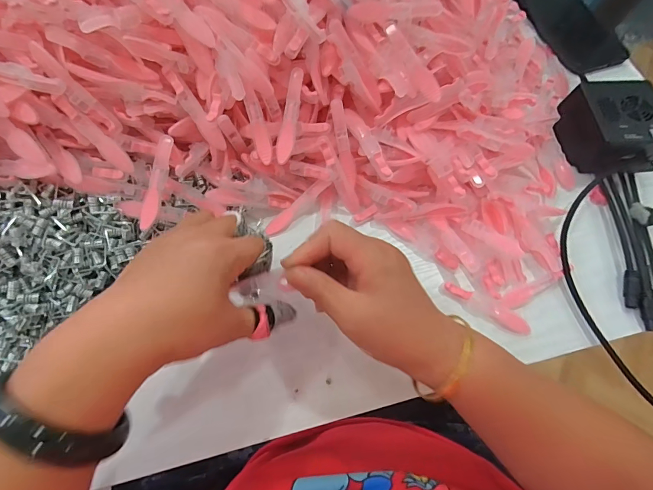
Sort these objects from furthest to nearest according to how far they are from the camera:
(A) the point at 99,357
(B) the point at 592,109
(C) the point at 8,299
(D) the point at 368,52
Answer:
(B) the point at 592,109 → (D) the point at 368,52 → (C) the point at 8,299 → (A) the point at 99,357

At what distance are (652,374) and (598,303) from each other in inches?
44.24

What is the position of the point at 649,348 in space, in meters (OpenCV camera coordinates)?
(0.936, 0.302, 1.166)

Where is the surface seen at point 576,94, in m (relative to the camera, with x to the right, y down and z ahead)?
(0.246, -0.149, 0.390)

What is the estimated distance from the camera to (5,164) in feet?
0.86

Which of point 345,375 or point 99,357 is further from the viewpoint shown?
point 345,375

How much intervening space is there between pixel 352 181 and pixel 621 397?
3.950 feet

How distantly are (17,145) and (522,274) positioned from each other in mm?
422

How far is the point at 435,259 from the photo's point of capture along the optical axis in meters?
0.35

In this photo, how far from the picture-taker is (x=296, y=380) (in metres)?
0.30

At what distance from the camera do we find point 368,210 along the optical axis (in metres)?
0.36

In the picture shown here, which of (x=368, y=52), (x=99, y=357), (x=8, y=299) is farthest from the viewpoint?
(x=368, y=52)

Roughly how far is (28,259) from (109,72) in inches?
6.30

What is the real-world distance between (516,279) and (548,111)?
0.20 metres

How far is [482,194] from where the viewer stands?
0.36 metres

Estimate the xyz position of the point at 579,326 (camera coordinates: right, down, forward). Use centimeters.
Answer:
(21.7, 7.1, 34.0)

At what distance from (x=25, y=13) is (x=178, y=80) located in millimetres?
113

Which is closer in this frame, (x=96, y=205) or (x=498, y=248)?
(x=96, y=205)

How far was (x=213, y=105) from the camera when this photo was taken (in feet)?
0.99

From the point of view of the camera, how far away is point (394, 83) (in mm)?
325

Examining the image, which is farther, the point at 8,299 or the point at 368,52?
the point at 368,52

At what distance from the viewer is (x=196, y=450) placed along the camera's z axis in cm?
27.2

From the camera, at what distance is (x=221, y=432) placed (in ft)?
0.91
